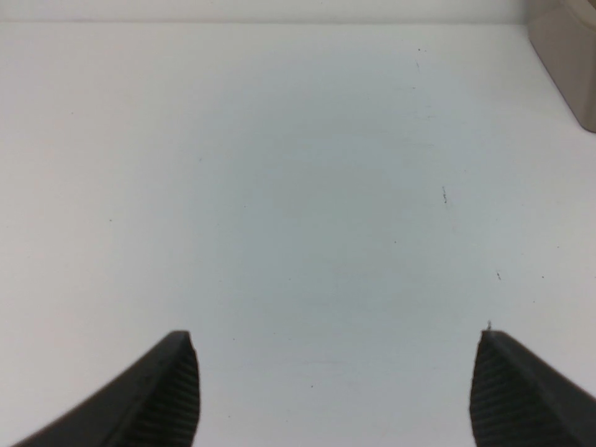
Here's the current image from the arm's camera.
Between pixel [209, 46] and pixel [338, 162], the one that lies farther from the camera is pixel [209, 46].
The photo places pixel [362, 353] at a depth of 27.2cm.
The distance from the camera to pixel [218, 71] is 48.0cm.
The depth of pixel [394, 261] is 31.7cm.
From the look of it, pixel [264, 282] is 30.7cm from the camera.
